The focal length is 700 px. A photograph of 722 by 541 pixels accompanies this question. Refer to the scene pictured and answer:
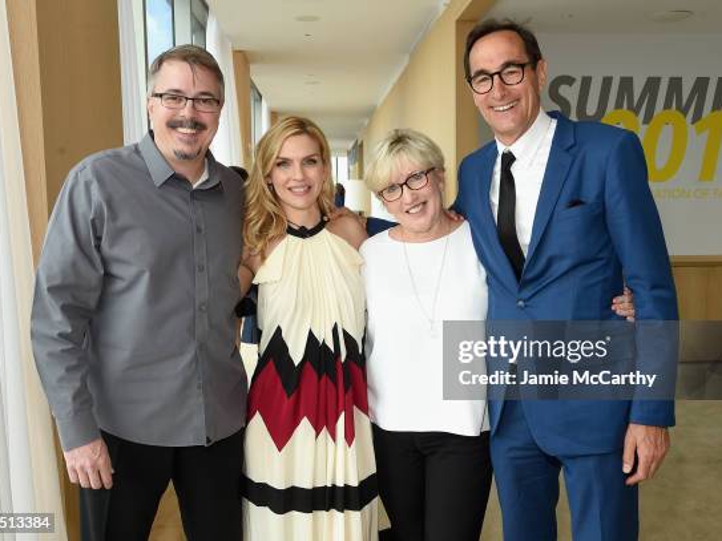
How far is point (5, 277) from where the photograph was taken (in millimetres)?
2343

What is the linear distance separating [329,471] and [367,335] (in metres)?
0.43

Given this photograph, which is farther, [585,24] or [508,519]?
[585,24]

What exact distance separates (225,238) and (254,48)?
861 centimetres

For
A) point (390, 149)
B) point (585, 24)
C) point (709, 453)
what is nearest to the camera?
point (390, 149)

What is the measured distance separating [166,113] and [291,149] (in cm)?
39

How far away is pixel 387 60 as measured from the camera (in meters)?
10.9

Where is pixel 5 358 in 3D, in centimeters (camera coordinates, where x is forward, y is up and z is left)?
(234, -29, 119)

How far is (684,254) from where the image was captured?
7.77 m

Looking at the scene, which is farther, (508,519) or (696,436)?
(696,436)

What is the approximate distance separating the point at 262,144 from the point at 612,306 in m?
1.17

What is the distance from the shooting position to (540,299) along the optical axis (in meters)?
1.99

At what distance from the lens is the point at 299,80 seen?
13.0m

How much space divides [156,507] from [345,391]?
0.66 meters

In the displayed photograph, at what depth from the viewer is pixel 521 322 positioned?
2.02 m

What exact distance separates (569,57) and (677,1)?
4.88 ft

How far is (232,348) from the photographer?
209cm

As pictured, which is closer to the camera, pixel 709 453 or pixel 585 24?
pixel 709 453

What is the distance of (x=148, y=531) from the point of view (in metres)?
2.07

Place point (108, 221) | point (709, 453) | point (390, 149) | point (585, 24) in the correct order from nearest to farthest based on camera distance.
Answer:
point (108, 221)
point (390, 149)
point (709, 453)
point (585, 24)

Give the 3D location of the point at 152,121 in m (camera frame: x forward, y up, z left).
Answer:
(2.04, 0.44, 0.61)

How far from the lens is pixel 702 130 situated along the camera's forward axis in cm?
771

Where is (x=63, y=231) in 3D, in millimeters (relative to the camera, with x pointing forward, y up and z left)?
(1828, 101, 779)
